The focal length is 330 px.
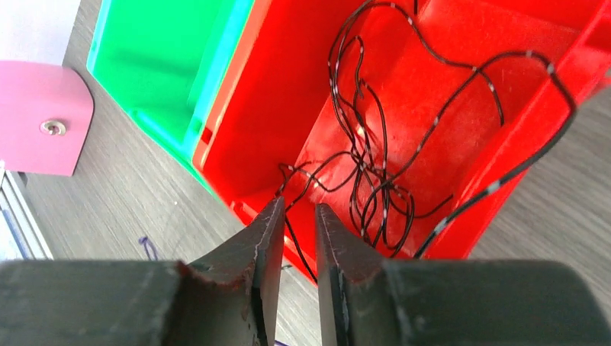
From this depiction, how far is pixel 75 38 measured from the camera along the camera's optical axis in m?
0.381

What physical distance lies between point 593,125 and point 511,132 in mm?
82

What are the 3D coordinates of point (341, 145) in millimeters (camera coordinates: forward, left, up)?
(201, -22, 17)

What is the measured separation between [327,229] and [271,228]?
0.020 meters

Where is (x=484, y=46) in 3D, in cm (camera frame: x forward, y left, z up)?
(15.7, -8.6, 6.1)

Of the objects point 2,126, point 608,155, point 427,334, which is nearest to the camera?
point 427,334

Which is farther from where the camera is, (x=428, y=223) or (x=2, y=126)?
(x=2, y=126)

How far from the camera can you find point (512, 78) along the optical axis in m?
0.151

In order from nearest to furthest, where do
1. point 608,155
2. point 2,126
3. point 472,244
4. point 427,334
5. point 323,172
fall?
point 427,334 < point 472,244 < point 608,155 < point 323,172 < point 2,126

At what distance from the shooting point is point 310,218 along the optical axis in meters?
0.207

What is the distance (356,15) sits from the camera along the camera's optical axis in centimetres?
17.5

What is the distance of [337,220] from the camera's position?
11.5 cm

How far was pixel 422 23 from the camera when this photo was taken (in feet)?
0.566

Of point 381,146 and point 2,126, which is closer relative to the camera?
point 381,146

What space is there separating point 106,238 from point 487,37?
392 millimetres

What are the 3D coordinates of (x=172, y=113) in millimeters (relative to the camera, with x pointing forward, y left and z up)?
(256, 104, 46)

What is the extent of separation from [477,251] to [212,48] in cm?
23.0

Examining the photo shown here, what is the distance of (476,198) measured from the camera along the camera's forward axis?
0.311ft

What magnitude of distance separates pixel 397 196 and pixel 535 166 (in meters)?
0.067

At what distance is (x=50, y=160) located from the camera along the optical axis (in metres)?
0.365

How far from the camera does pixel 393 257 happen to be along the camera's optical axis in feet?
0.608

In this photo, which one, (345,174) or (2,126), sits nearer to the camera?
(345,174)

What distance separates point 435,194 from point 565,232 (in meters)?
0.057
